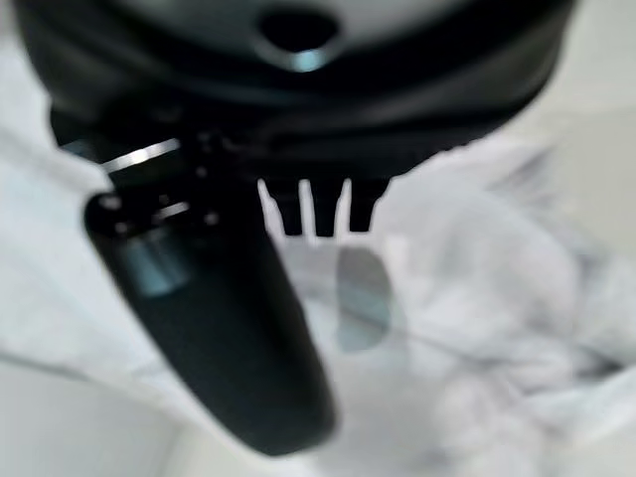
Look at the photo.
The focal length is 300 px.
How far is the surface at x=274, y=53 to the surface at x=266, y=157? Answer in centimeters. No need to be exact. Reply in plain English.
The real-world distance between the surface at x=274, y=53 and the surface at x=266, y=157 is approximately 2 cm.
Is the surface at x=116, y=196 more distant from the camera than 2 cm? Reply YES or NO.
YES
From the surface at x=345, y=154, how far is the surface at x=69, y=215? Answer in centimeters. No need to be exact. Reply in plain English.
Between the surface at x=345, y=154 and the surface at x=69, y=215, the distance is 23 cm.
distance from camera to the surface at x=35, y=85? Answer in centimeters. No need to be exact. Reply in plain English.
The range from the camera to the surface at x=35, y=85 is 22 cm.
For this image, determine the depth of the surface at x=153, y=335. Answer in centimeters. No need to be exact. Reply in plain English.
The distance from the camera to the surface at x=153, y=335 is 6 cm.
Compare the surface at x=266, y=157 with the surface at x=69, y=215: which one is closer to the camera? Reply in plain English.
In the comparison between the surface at x=266, y=157 and the surface at x=69, y=215, the closer to the camera is the surface at x=266, y=157.
